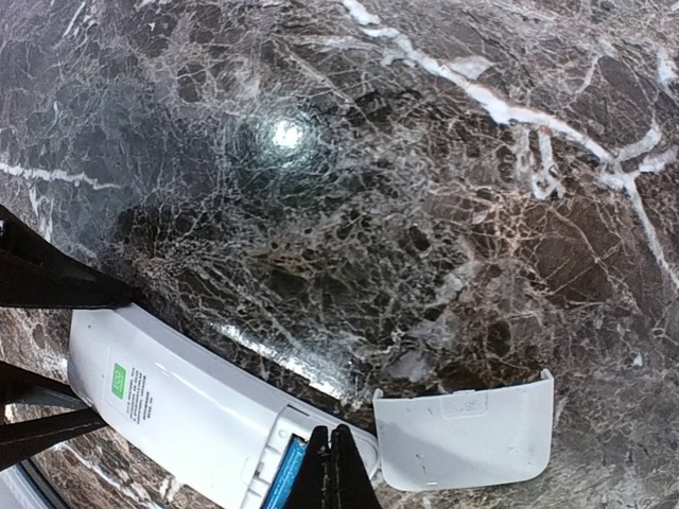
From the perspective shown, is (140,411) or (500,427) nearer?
(500,427)

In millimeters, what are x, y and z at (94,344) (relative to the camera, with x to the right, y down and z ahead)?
(-96, 36, 125)

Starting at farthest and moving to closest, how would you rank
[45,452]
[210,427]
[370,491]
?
1. [45,452]
2. [210,427]
3. [370,491]

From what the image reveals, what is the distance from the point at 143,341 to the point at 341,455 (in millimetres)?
84

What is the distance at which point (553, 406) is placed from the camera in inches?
3.72

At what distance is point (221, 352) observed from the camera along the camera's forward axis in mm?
127

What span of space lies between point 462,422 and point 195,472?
0.320 ft

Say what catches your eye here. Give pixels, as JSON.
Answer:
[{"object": "blue battery", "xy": [285, 477]}]

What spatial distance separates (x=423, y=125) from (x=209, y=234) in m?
0.082

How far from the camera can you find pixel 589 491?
0.089 metres

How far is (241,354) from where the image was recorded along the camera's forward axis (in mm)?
125

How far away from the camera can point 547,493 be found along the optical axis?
0.094m

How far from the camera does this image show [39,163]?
0.162 m

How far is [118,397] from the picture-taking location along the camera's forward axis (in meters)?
0.123

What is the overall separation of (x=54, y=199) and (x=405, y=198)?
0.179 metres

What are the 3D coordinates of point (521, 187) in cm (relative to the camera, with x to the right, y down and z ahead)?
(5.6, -2.0, 9.6)

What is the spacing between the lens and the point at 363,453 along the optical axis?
0.103m
